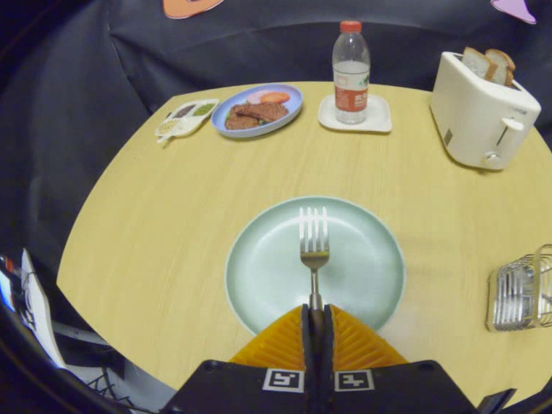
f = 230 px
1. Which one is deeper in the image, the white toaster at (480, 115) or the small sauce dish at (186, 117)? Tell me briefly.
The small sauce dish is the farther one.
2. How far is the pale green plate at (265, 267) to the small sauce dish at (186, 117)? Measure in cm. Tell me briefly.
Around 48.9 cm.
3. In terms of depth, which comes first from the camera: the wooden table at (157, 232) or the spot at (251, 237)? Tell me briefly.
That would be the spot at (251, 237).
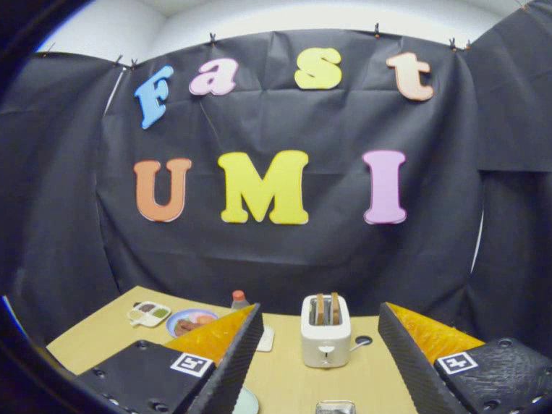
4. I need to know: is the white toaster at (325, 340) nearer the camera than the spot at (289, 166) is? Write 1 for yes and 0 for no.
1
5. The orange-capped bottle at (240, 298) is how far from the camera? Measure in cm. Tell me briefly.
Roughly 57.7 cm.
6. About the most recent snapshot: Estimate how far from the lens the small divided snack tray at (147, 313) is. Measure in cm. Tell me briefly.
Close to 70.1 cm.
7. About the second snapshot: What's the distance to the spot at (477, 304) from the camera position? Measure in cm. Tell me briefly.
58.3 cm or so.
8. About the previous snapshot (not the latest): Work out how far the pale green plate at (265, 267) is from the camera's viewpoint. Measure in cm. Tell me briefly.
About 27.4 cm.
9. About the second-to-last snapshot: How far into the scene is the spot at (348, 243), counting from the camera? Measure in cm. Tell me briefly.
26.7 cm, roughly.
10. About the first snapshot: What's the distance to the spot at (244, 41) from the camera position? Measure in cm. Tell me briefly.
I'd estimate 54.1 cm.
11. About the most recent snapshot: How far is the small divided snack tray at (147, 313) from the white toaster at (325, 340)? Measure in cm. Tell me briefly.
About 67.8 cm apart.
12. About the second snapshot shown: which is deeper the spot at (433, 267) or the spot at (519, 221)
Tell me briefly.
It's the spot at (433, 267).
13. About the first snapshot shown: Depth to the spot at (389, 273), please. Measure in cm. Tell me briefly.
About 22.7 cm.
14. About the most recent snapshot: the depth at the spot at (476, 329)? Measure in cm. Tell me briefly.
Looks like 53.1 cm.
